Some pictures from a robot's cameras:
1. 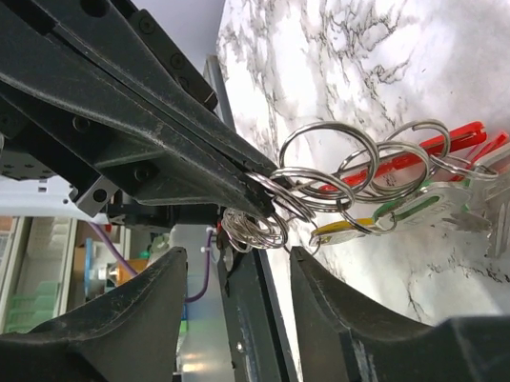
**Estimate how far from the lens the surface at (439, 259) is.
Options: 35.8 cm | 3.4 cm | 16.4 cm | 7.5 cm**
16.4 cm

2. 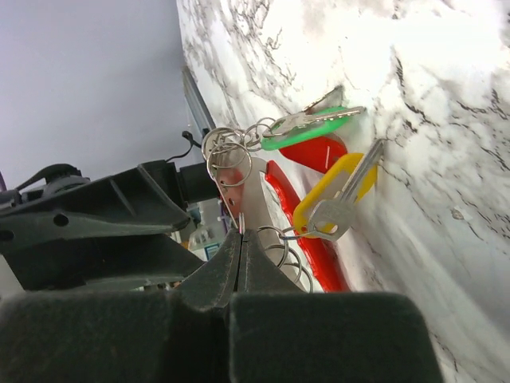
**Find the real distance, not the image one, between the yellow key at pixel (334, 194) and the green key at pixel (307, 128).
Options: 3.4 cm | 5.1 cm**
3.4 cm

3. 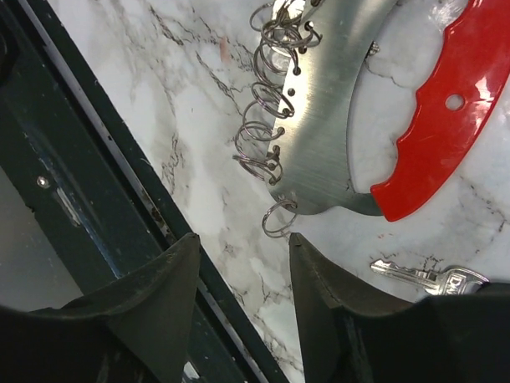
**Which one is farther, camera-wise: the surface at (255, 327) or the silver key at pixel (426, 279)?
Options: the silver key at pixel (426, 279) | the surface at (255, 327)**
the surface at (255, 327)

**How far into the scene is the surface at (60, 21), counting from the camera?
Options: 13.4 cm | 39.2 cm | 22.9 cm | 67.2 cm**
22.9 cm

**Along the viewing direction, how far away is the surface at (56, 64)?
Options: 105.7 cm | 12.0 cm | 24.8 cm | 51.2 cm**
24.8 cm

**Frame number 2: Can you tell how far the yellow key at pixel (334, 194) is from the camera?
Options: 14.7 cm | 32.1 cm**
14.7 cm

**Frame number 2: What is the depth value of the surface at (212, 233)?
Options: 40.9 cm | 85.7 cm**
85.7 cm

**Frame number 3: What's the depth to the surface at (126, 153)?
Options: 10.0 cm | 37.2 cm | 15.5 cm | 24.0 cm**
24.0 cm

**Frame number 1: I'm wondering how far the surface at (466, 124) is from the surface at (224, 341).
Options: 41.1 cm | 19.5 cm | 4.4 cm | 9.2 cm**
41.1 cm

